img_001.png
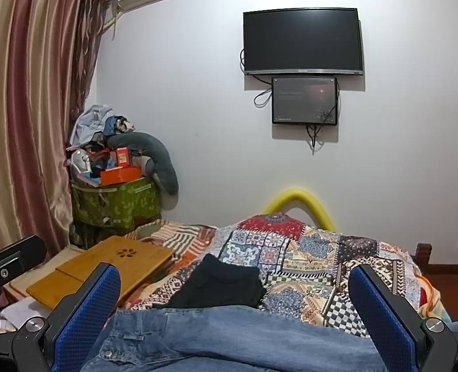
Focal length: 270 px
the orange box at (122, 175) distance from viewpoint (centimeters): 163
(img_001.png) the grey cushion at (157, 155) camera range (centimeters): 182
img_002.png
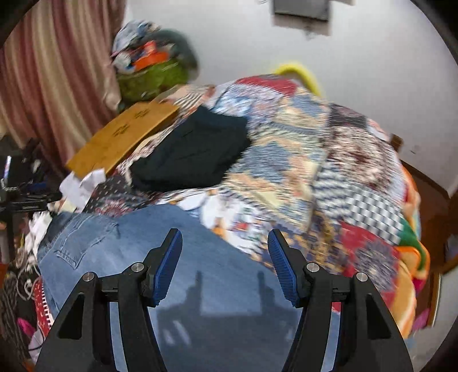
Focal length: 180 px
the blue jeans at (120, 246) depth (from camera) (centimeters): 21
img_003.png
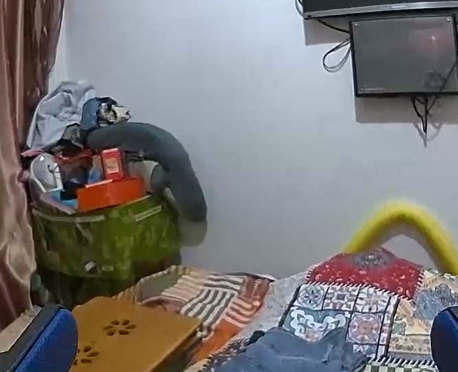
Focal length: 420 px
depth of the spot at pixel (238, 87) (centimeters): 174
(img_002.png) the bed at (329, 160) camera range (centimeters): 33
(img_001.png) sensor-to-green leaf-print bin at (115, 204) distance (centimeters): 166
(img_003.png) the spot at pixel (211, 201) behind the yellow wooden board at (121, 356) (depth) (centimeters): 110
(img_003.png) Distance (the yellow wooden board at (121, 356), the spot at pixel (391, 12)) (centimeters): 137
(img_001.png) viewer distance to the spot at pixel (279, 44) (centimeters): 148
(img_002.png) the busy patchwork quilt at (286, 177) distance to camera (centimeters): 30
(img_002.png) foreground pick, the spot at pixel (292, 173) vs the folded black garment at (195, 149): spot at pixel (292, 173)
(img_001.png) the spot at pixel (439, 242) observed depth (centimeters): 144
